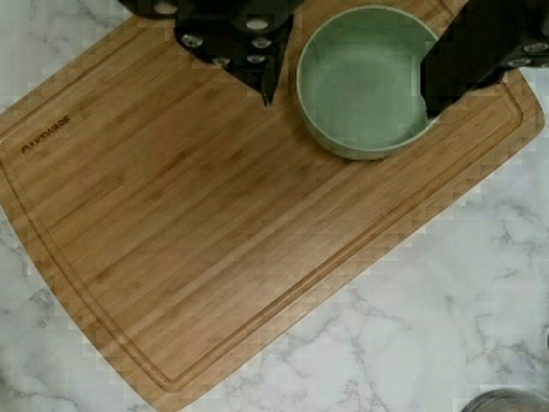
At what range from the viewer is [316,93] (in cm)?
44.2

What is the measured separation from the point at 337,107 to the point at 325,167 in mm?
50

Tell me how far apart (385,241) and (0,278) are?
330 mm

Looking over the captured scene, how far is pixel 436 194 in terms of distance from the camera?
449 mm

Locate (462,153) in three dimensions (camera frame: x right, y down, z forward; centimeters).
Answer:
(15.7, -4.4, 45.3)

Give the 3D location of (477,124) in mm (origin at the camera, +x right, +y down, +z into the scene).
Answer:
(171, -69, 456)

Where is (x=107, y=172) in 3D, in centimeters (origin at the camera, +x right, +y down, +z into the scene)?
(-14.3, -2.9, 44.7)

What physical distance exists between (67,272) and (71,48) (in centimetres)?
20.0

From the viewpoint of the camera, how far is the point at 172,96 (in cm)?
45.7

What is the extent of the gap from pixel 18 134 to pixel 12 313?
0.155 m

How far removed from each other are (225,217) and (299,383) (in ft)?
0.493

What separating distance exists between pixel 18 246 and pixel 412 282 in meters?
0.340

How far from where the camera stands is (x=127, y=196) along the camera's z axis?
17.48 inches

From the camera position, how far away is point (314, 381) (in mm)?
441

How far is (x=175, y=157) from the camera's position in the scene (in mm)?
448

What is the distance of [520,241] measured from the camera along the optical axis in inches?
17.98

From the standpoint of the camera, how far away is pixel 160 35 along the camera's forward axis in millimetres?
466

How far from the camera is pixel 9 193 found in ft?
1.468
